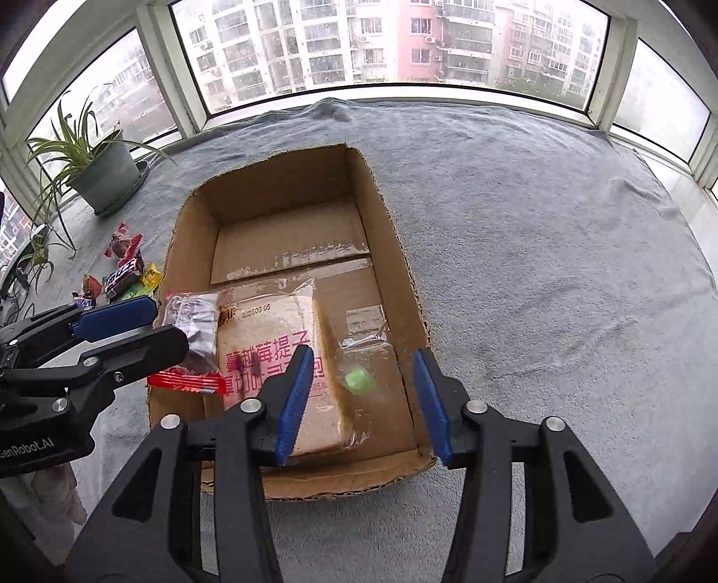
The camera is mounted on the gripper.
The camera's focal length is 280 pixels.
Query: Does this frame include the small green candy? Answer yes or no.
Result: yes
